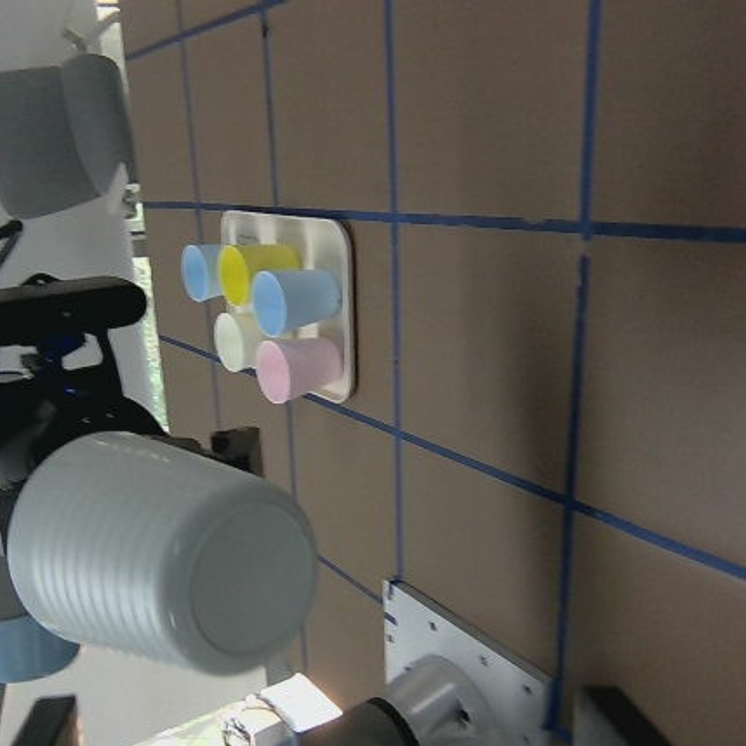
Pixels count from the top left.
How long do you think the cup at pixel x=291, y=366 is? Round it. 10cm
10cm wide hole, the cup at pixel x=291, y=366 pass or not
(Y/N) Y
